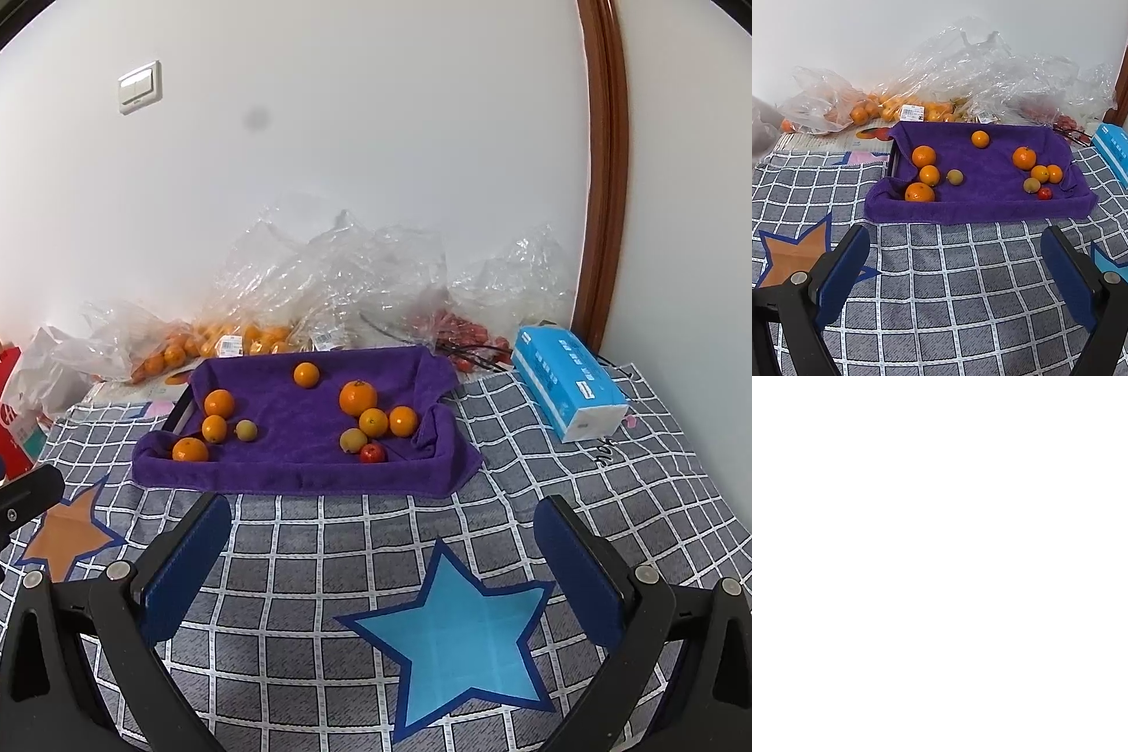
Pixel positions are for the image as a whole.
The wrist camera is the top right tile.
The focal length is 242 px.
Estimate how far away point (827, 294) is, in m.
0.063
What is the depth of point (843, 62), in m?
0.498
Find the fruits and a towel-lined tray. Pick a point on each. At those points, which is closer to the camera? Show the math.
Fruits: pixel (1024, 158), depth ≈ 41.2 cm
Towel-lined tray: pixel (979, 208), depth ≈ 32.3 cm
Compare the depths: 32.3 < 41.2
Answer: towel-lined tray
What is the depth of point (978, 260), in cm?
29.4
